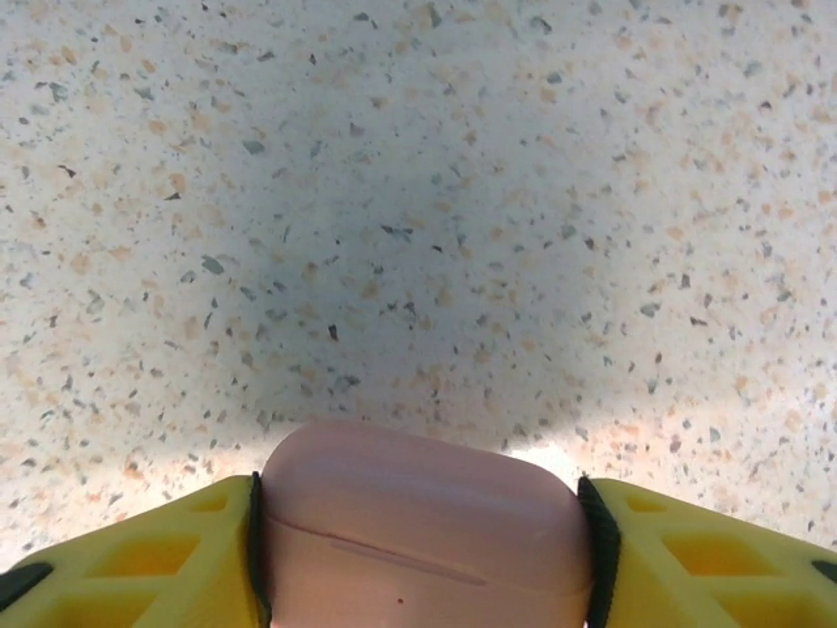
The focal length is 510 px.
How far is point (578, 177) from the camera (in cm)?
11.0
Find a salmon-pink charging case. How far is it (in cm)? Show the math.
Pixel: (396, 530)
Edges: (264, 525), (585, 525)
Size in the image = 585 − 264 = 321 px
Physical size ≈ 5.1 cm
Depth = focal length × physical size / size in the image = 510 × 5.1 / 321 = 8.1 cm
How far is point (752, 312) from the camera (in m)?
0.117
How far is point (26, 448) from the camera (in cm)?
11.5
